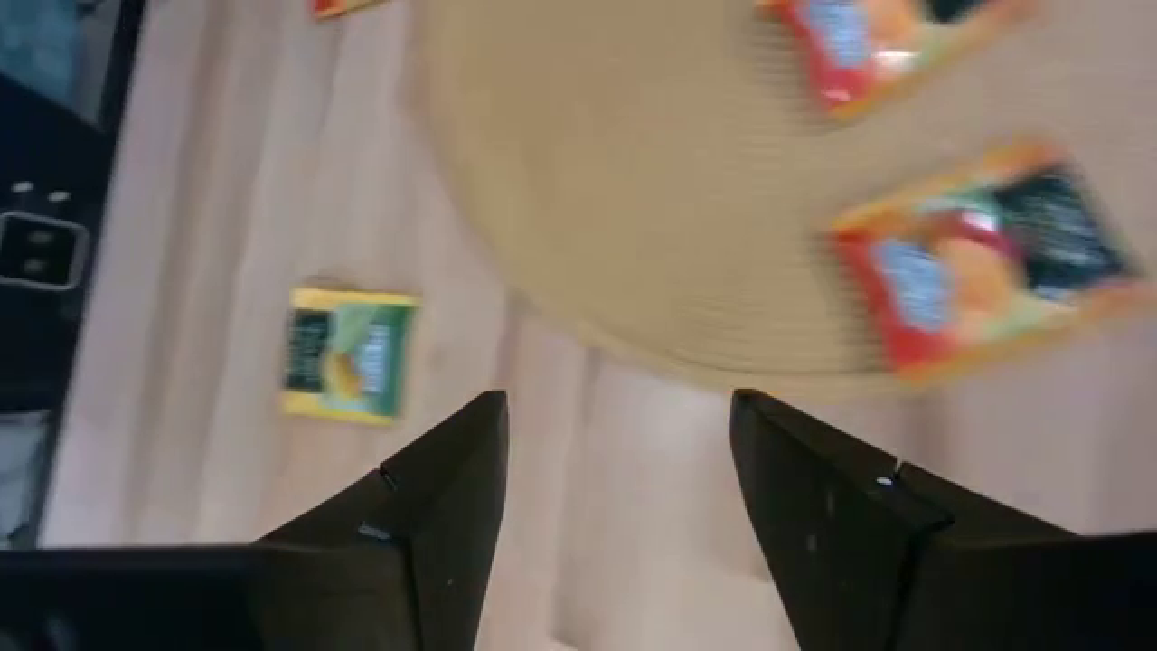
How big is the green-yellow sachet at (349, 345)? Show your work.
True size ~ 6.6 cm
Edges: (342, 418), (356, 289)
Apparent size = sqrt((356 - 342)**2 + (418 - 289)**2) = 130 px
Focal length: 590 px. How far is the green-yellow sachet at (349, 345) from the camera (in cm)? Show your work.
Depth = focal length * true size / apparent size = 590 * 6.6 / 130 = 30.0 cm
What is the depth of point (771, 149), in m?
0.234
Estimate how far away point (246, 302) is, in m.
0.337
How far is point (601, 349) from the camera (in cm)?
25.1
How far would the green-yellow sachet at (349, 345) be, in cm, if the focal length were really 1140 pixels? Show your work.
Depth = focal length * true size / apparent size = 1140 * 6.6 / 130 = 57.9 cm
